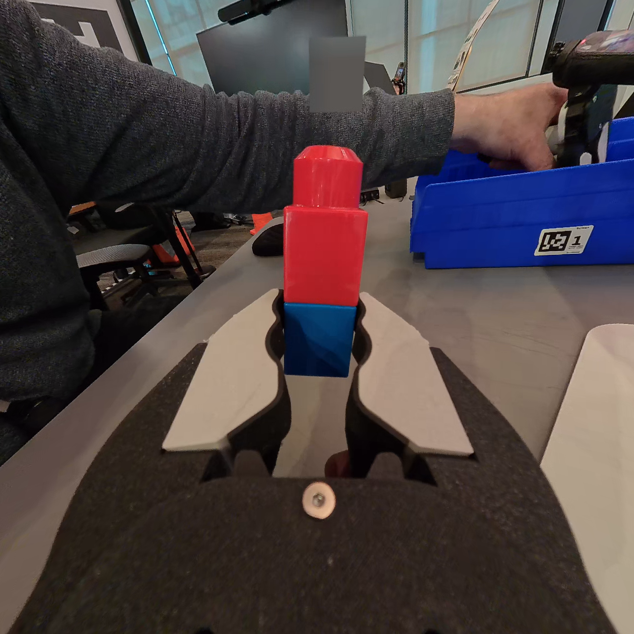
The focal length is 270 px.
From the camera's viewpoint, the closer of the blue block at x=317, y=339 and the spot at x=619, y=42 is the blue block at x=317, y=339.
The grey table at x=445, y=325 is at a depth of 253 mm.
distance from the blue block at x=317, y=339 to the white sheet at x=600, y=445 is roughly 173 mm
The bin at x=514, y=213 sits 264 mm from the camera.
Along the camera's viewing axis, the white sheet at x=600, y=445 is 150 mm out.
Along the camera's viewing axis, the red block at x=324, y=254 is 104 mm out.
